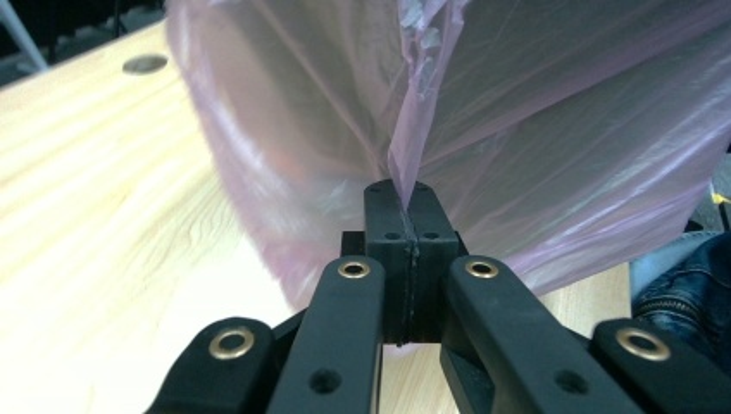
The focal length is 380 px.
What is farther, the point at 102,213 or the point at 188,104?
the point at 188,104

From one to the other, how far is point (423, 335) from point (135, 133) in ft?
1.16

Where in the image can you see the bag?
(559, 130)

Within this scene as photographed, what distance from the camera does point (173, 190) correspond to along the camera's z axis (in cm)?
29.0

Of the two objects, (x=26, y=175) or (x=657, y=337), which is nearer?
(x=657, y=337)

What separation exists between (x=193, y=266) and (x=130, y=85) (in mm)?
274

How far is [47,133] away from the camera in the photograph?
33.9 cm

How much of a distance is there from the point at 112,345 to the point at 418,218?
0.20 metres

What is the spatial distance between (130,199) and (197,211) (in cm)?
5.6

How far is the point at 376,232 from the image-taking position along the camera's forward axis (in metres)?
0.09

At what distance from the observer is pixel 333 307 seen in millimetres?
65

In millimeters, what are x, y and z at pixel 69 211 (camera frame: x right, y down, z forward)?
(-218, 3, 274)

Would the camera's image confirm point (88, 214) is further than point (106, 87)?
No

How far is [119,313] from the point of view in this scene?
21.8 cm

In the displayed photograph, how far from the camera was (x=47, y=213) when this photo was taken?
272 millimetres

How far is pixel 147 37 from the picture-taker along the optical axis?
488mm

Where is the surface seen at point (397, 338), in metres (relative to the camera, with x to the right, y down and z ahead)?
(0.007, 0.031, 0.088)

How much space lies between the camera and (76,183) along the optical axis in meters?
0.29
